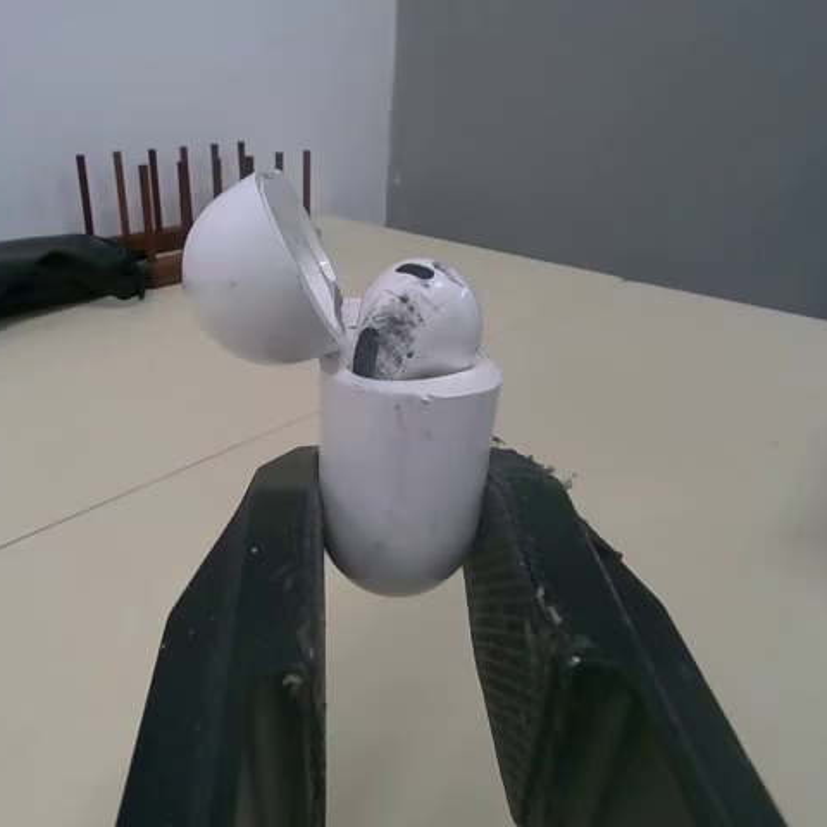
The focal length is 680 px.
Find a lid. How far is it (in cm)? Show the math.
Location: (259, 274)
Edges: (222, 193), (294, 361)
Size in the image = sqrt((294 - 222)^2 + (361 - 193)^2) = 183 px
Physical size: about 2.0 cm
Distance from the camera = focal length * physical size / size in the image = 680 * 2.0 / 183 = 7.4 cm
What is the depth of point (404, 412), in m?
0.07
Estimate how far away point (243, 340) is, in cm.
7.5
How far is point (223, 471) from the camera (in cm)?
30.6
